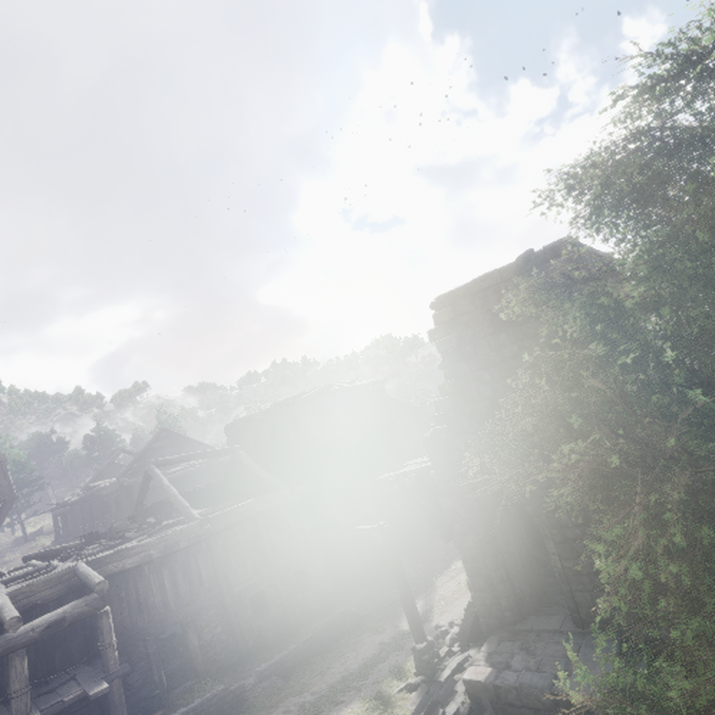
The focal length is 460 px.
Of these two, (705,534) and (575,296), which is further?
(575,296)

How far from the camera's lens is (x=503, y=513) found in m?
14.0

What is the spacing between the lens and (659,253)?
4967 millimetres

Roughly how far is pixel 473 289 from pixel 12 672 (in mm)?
16754

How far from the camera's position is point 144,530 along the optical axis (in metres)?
21.2

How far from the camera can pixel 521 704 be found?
10.8 metres

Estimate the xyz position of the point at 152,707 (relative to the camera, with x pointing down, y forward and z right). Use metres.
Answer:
(12.41, 16.30, -7.23)

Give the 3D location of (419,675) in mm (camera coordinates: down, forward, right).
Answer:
(9333, 13421, 1828)

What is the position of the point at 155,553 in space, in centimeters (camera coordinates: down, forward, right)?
(774, 1809, -791)

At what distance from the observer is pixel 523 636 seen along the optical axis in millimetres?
12669

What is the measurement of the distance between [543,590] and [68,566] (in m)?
16.3

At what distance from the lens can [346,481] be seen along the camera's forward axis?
1026 inches

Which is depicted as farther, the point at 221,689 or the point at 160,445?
the point at 160,445

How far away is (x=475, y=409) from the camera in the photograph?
13.2 metres

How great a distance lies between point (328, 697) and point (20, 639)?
9044mm

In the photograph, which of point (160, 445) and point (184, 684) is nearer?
point (184, 684)

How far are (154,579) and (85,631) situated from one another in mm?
2599

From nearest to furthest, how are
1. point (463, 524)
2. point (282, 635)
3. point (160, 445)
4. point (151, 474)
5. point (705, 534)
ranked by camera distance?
point (705, 534), point (463, 524), point (282, 635), point (151, 474), point (160, 445)

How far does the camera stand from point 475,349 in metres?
13.1

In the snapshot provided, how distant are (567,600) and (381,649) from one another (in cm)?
742

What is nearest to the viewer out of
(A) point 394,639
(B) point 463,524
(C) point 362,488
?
(B) point 463,524

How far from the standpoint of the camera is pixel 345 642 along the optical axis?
17226mm

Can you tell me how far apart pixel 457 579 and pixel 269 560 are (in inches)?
341
